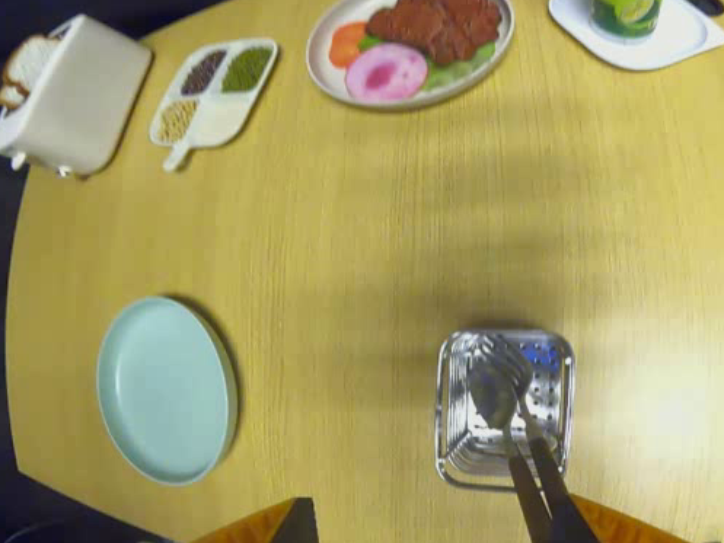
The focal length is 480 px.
**Question:** Report the point-to-point distance between the round pale wooden table @ (688, 220) and the toaster @ (73, 96).
**Answer:** 687 mm.

**Question:** Now find how far the bare mint-green round plate @ (165, 390) is from the surface at (306, 456).
**Answer:** 178 mm.

**Question:** How much distance separates the camera from the round pale wooden table @ (688, 220)?
**Answer:** 290 mm.

**Question:** Depth estimate for the divided dish @ (214, 90), please.
**Answer:** 507 mm.

**Question:** Between the surface at (306, 456) and the toaster @ (73, 96), which is at greater depth?
**Answer:** The toaster @ (73, 96).

**Question:** What depth would a depth sensor at the camera report for the food plate @ (410, 38)?
**Answer:** 390 mm.

**Question:** When you look at this photo, can you tell me which of the two, the surface at (602, 281) or the bare mint-green round plate @ (165, 390), is positioned farther away from the camera that took it?
**Answer:** The bare mint-green round plate @ (165, 390).

